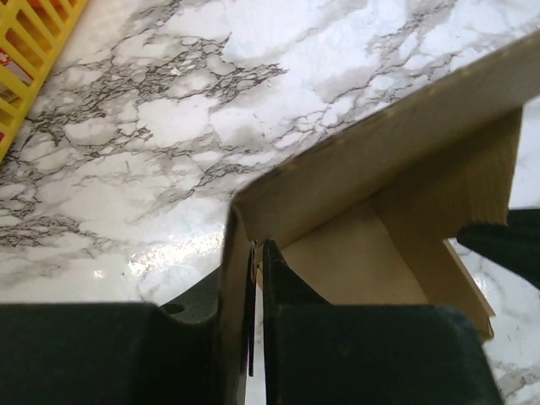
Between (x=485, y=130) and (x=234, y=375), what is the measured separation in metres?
0.12

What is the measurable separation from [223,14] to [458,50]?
0.685 feet

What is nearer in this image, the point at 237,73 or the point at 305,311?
the point at 305,311

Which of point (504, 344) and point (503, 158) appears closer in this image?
point (503, 158)

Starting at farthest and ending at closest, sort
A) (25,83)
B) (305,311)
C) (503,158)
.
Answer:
(25,83) → (503,158) → (305,311)

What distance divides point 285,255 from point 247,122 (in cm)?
11.1

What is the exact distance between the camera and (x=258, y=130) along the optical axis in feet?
0.89

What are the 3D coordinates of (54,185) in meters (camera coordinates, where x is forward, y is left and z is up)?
(0.257, 0.167, 0.013)

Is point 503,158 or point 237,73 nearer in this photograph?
point 503,158

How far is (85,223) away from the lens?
0.832ft

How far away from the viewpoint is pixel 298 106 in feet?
0.91

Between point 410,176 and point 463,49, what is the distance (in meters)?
0.19

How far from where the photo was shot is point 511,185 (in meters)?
0.12

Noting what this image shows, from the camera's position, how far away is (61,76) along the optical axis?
0.891 feet

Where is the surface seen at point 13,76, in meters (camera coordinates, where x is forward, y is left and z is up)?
(0.227, 0.176, 0.086)

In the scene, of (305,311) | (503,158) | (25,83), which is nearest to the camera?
(305,311)

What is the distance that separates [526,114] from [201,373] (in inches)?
13.51

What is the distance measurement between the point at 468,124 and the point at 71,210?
0.27 m

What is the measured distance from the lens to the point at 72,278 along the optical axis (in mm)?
247

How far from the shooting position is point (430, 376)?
0.03m

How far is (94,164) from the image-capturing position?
26.1 cm

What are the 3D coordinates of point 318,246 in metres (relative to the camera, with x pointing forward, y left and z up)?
(0.252, -0.037, -0.034)

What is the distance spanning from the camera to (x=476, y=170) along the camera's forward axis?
13.0cm
